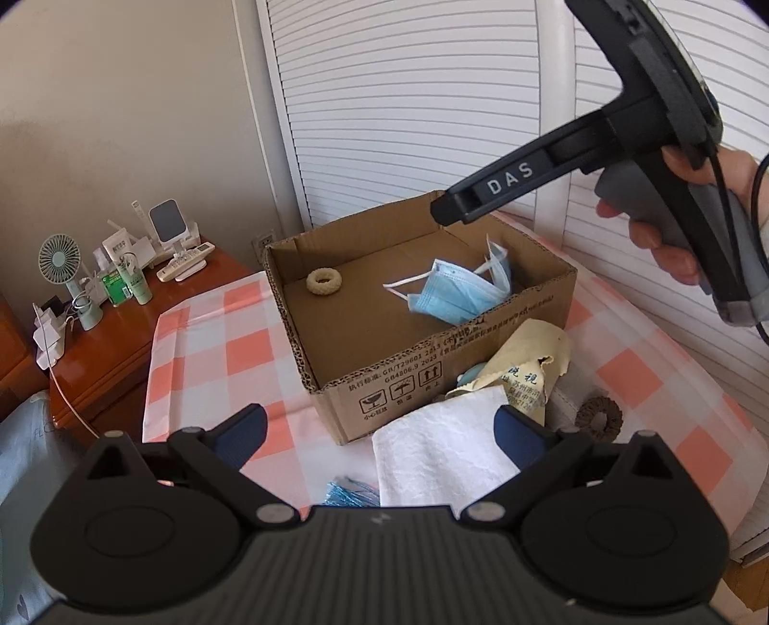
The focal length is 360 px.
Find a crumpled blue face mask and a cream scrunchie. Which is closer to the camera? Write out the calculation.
Crumpled blue face mask: pixel (457, 293), depth ≈ 33.9 cm
Cream scrunchie: pixel (324, 281), depth ≈ 43.6 cm
Depths: 33.9 < 43.6
Closer to the camera: crumpled blue face mask
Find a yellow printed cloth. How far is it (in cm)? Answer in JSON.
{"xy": [523, 365], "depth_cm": 24.1}
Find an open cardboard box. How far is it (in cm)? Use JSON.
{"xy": [384, 379], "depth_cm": 25.0}
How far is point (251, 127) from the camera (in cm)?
85.9
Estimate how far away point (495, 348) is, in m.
0.29
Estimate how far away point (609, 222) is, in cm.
41.1
